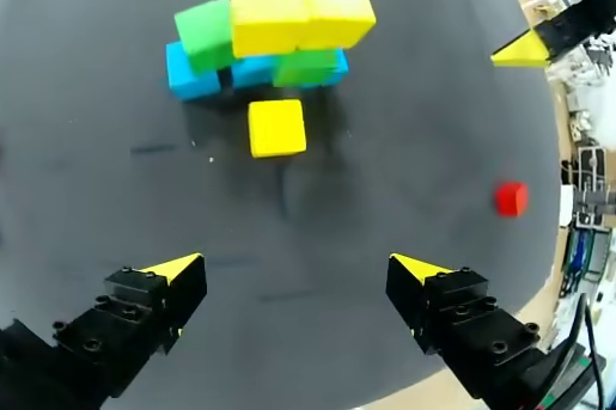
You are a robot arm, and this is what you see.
In the real world, how wide is the yellow cube seen at (275, 121) in mm?
Answer: Approximately 31 mm
Which sits closer to the camera, the red cube seen at (511, 195) or the yellow cube seen at (275, 121), in this frame?
Answer: The yellow cube
